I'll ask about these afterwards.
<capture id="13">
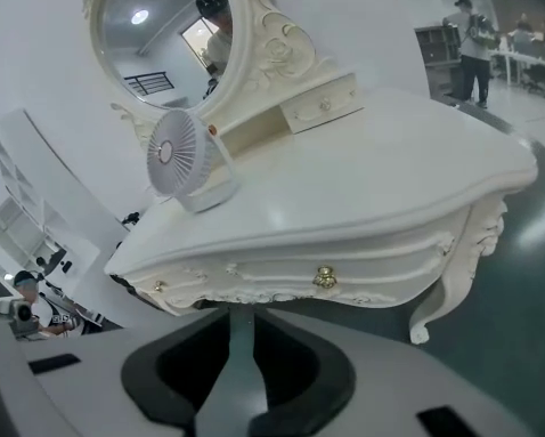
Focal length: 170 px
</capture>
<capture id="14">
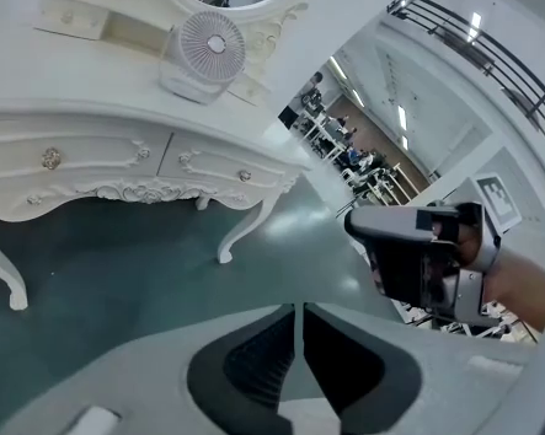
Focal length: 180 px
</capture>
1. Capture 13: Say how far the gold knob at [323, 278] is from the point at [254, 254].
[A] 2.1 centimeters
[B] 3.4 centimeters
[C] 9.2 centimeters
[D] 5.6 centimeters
C
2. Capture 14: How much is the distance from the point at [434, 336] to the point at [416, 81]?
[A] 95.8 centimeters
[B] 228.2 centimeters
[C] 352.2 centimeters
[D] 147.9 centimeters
C
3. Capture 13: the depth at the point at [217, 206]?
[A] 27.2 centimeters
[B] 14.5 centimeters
A
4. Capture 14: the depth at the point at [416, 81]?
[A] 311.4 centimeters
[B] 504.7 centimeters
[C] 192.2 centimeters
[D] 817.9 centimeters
C
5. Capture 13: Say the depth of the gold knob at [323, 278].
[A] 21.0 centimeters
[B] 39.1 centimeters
A
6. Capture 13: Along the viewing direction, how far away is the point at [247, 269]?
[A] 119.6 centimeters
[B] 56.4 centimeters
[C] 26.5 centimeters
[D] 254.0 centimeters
C
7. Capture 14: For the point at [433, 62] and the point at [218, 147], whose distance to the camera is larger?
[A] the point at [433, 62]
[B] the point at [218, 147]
A
